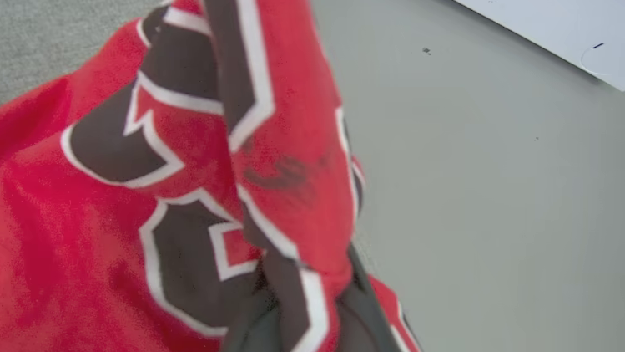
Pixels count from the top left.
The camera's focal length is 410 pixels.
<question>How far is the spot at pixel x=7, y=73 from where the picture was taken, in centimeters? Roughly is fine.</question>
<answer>14 centimeters</answer>
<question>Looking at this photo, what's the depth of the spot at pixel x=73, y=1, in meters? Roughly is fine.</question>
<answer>0.16 meters</answer>
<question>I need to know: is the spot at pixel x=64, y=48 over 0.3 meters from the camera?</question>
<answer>no</answer>
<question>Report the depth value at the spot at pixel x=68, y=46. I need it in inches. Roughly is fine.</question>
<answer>6 inches</answer>
